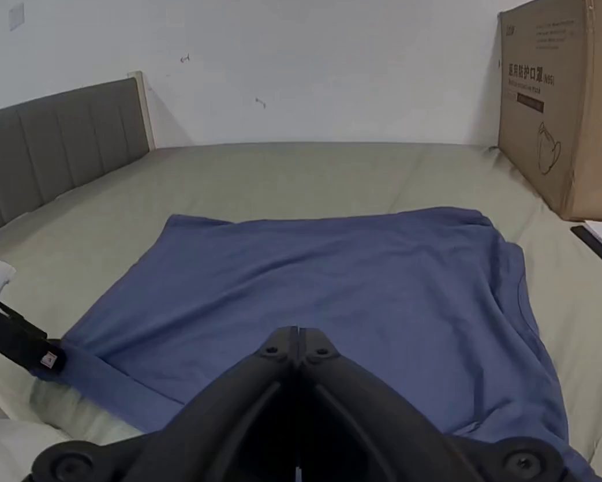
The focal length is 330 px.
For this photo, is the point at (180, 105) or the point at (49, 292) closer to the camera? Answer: The point at (49, 292).
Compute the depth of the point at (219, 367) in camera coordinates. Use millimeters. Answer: 356 mm.
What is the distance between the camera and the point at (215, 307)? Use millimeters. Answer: 439 mm.
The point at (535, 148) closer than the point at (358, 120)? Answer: Yes.
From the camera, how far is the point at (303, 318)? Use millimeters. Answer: 422 mm.
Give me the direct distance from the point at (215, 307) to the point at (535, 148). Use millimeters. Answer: 859 mm.
